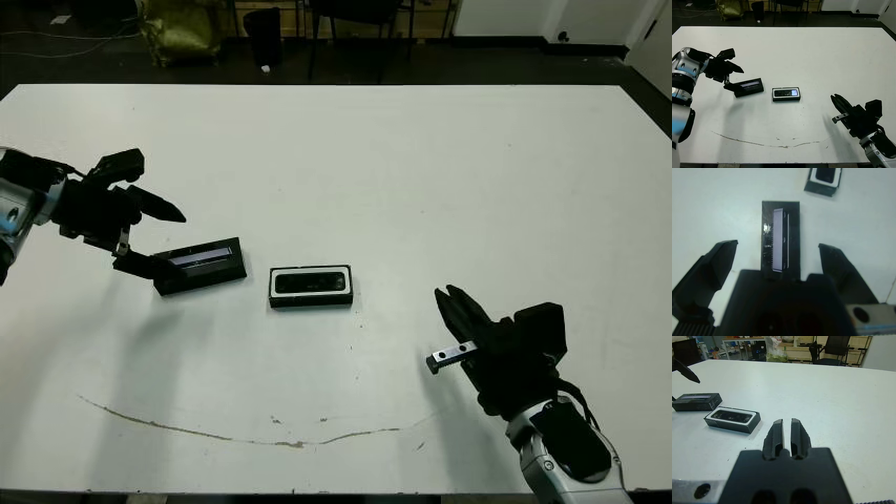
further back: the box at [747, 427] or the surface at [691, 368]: the surface at [691, 368]
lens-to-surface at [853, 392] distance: 33.7cm
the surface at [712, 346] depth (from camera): 332.5cm
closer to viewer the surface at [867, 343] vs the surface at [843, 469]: the surface at [843, 469]
